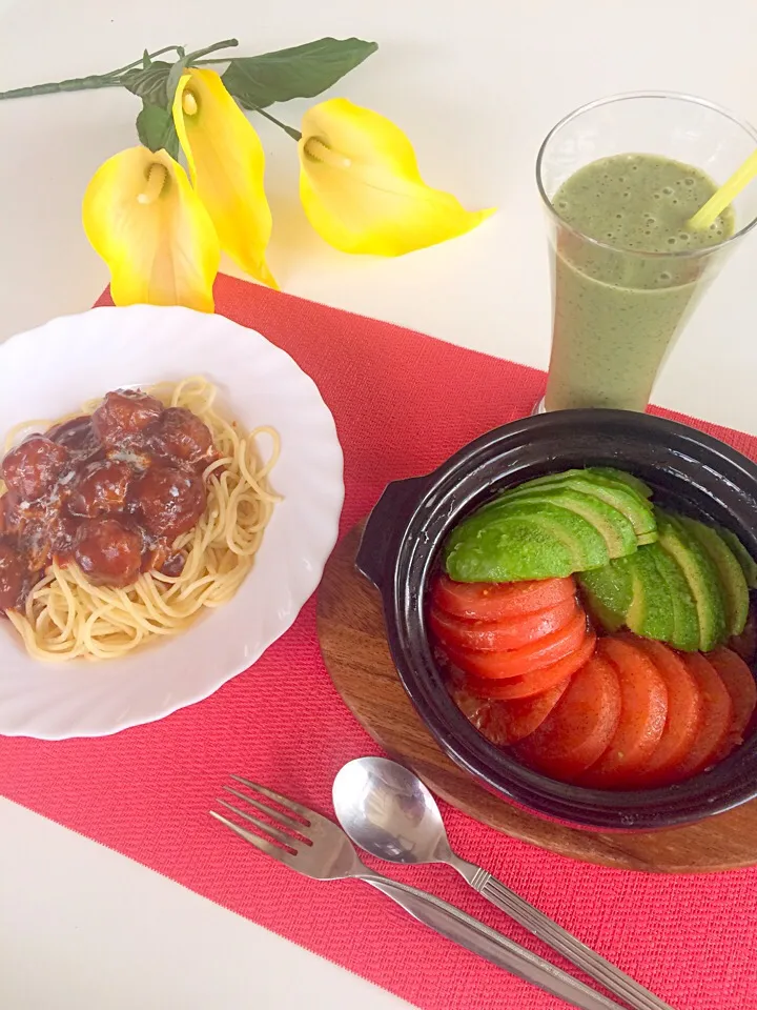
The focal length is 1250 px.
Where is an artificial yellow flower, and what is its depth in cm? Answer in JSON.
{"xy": [226, 168], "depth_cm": 67.0}
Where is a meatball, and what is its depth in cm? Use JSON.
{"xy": [107, 552], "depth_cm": 61.1}
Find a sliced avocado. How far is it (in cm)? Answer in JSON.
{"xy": [523, 544], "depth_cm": 53.5}
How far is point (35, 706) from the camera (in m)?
0.57
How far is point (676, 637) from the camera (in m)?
0.55
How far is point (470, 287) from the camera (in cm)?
71.2
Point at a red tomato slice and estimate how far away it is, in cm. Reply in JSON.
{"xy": [632, 716], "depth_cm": 52.6}
